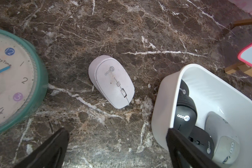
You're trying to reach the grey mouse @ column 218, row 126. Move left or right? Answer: right
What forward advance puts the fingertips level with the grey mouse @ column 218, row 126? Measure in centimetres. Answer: 10.4
